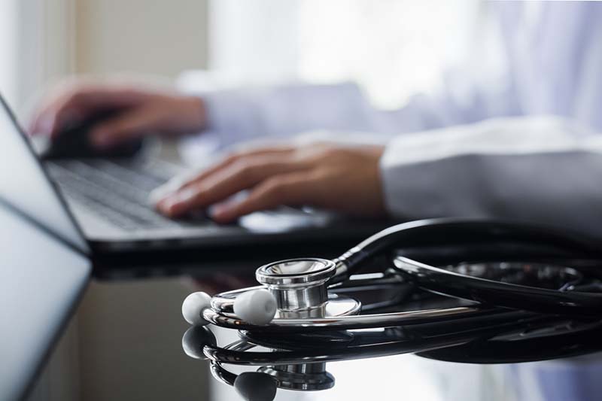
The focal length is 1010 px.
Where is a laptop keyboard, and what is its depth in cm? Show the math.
Position in the image: (116, 190)
Edge pixels: (48, 168), (212, 223)
Apparent size = sqrt((212 - 48)^2 + (223 - 168)^2) = 173 px
Real size ≈ 14.8 cm
Depth = focal length * real size / apparent size = 1010 * 14.8 / 173 = 86.4 cm
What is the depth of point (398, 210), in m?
0.748
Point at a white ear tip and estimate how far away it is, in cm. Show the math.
Position in the image: (256, 307)
Edge pixels: (234, 305), (275, 308)
Apparent size = sqrt((275 - 234)^2 + (308 - 305)^2) = 41 px
Real size ≈ 1.9 cm
Depth = focal length * real size / apparent size = 1010 * 1.9 / 41 = 46.8 cm
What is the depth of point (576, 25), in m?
0.926
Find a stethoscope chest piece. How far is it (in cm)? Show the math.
Position in the image: (304, 289)
Edge pixels: (256, 270), (359, 311)
Apparent size = sqrt((359 - 256)^2 + (311 - 270)^2) = 111 px
Real size ≈ 5.1 cm
Depth = focal length * real size / apparent size = 1010 * 5.1 / 111 = 46.4 cm
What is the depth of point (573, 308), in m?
0.484
